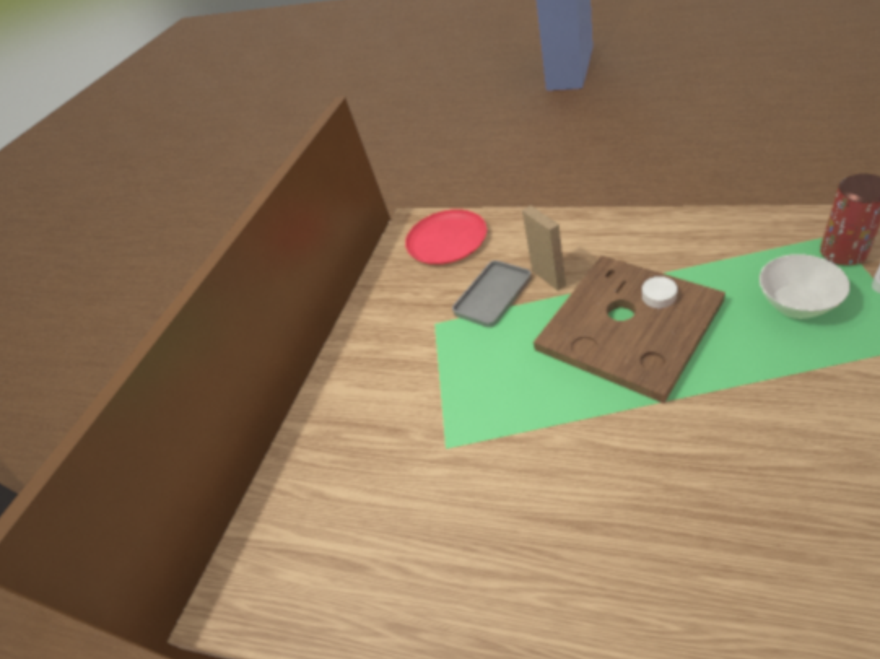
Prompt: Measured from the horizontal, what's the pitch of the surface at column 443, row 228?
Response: 1°

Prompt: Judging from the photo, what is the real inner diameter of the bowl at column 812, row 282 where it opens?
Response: 110mm

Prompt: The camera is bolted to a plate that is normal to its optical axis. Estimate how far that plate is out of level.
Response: 45°

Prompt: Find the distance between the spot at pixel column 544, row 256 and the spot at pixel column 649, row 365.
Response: 242mm

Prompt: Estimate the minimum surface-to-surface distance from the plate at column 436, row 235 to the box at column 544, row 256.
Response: 113mm

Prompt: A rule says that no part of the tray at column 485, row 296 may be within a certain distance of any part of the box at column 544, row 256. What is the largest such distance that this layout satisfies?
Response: 9mm

